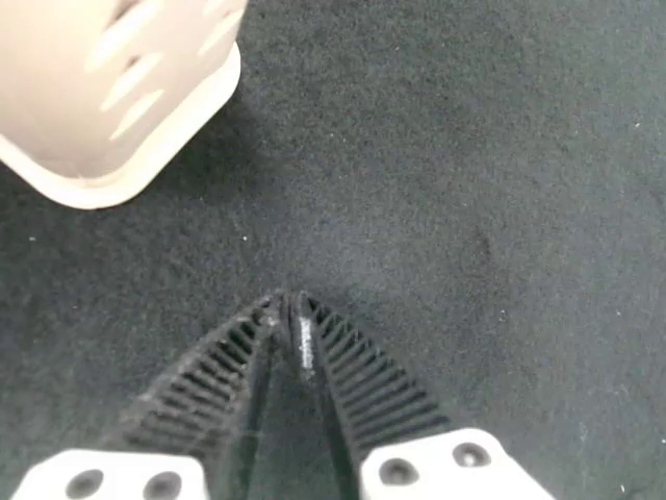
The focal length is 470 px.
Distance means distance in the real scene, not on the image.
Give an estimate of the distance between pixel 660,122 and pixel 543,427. I get 148 mm.
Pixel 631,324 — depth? 195 mm from the camera.
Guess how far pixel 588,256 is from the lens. It's roughly 191 mm from the lens.
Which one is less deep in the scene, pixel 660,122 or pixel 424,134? The closer one is pixel 424,134.
